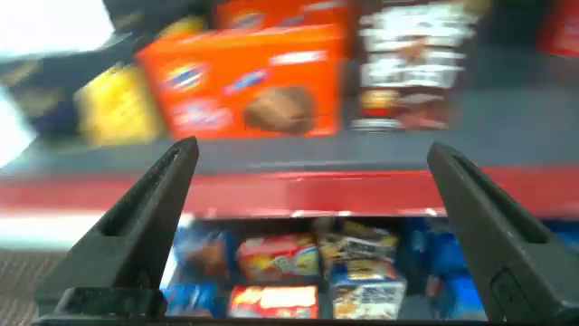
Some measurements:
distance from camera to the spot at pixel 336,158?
28.1 centimeters

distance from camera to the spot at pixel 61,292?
6.2 centimeters

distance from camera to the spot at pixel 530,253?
7.2 centimeters

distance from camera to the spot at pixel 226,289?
64.6 centimeters

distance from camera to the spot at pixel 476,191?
9.3 centimeters

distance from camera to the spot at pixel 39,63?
28.8 centimeters

